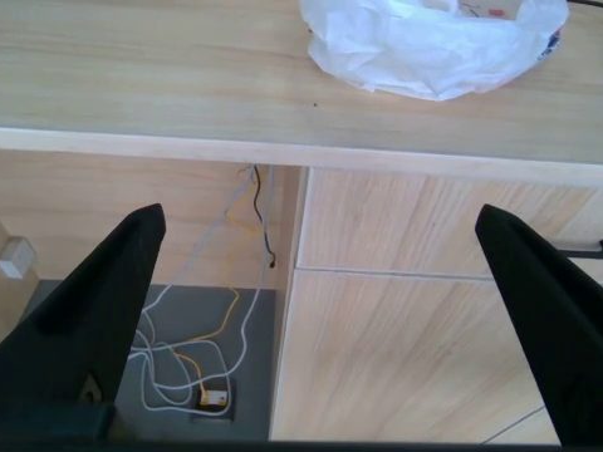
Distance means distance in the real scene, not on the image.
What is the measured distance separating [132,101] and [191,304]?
3.257ft

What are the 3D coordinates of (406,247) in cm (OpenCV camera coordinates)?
(9.5, 2.0, 37.6)

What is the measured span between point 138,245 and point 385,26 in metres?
0.23

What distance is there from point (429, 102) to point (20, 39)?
0.34m

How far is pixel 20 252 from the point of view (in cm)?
106.3

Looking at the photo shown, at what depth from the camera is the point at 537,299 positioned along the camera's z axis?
0.10 metres

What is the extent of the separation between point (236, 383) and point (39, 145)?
958mm

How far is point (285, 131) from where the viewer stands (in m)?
0.28

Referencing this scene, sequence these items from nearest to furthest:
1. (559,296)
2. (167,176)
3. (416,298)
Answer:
(559,296), (416,298), (167,176)

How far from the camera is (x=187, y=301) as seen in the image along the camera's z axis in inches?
47.82

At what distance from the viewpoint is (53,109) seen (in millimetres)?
279

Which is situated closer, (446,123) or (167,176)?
(446,123)

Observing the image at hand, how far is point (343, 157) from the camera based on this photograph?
285 millimetres

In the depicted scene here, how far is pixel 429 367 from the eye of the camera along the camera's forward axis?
1.821 feet

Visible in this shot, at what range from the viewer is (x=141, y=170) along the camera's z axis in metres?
0.93

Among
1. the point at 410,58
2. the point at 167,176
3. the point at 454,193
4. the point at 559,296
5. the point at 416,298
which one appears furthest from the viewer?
the point at 167,176

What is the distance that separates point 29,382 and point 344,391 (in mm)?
617

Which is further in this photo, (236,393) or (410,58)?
(236,393)

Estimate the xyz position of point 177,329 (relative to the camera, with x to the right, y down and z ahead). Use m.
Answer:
(-0.352, 0.295, 1.166)

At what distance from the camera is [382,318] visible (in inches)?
18.26

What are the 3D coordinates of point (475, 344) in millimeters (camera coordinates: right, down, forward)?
(211, 144, 503)

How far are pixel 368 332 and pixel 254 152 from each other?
29.7 centimetres

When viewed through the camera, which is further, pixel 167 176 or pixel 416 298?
pixel 167 176
